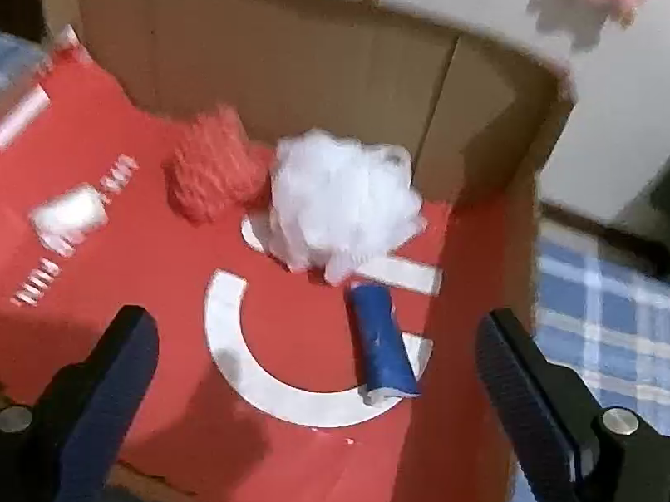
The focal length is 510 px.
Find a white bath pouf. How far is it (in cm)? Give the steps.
Position in the image: (343, 209)
Endpoints: (270, 182), (418, 234)
Apparent size = √((418 − 270)² + (234 − 182)²) = 157 px
Physical size ≈ 9.7 cm
Distance from the camera = focal length × physical size / apparent size = 510 × 9.7 / 157 = 31.5 cm
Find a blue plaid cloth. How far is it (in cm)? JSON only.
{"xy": [634, 316], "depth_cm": 32.6}
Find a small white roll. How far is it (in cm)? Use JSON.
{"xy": [71, 218], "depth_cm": 30.8}
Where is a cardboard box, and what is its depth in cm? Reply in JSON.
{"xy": [310, 41], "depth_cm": 32.9}
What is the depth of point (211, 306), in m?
0.29
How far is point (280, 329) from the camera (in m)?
0.29
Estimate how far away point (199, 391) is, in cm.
25.8
